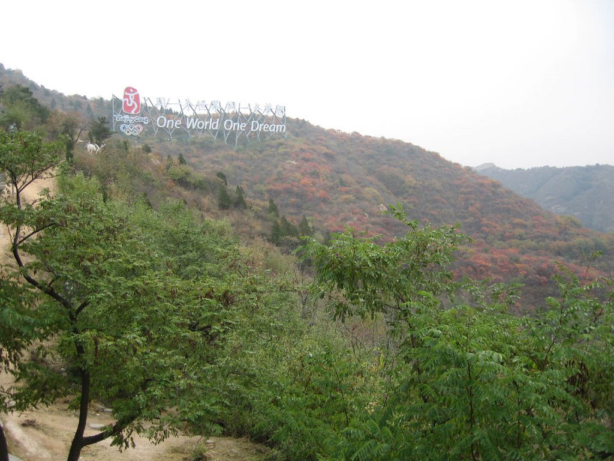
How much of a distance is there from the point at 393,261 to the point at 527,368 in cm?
193

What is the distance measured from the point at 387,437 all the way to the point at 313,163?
61918mm

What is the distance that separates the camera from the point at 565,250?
43.0 meters

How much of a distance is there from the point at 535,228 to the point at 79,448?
51.8m

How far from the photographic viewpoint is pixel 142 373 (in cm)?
669

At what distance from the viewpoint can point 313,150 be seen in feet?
233

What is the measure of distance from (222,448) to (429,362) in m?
8.81

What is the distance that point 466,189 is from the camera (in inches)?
2446

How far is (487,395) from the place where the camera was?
341 cm

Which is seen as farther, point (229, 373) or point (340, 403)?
point (229, 373)

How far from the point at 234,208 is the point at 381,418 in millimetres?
34919

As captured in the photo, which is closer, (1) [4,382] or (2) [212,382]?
(2) [212,382]

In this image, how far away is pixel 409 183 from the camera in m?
63.4

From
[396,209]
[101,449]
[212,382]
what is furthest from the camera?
[101,449]

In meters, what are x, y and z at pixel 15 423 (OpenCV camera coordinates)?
(-6.27, 4.15, 9.41)

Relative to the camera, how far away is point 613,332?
459 cm

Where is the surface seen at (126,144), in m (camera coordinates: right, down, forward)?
(-15.41, -7.31, 37.41)

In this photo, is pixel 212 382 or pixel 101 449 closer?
pixel 212 382

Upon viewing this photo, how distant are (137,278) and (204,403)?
227 cm

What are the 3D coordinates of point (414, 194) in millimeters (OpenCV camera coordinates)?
(14866, -4928, 60406)

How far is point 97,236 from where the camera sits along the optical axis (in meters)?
7.04

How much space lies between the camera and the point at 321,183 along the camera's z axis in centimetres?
5825

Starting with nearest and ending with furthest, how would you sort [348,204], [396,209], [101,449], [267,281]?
[396,209], [101,449], [267,281], [348,204]
